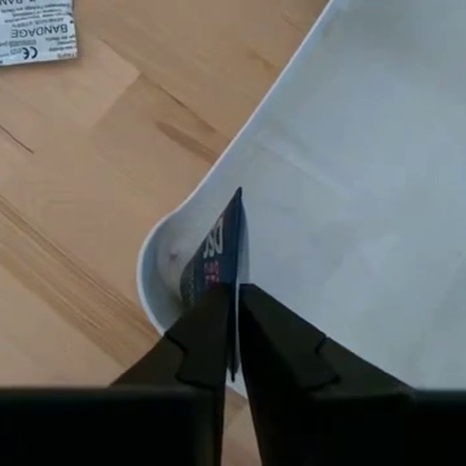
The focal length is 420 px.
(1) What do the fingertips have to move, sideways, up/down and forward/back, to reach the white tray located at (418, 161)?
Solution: Move 4.1in to the right, 0.5in up and 4.7in forward.
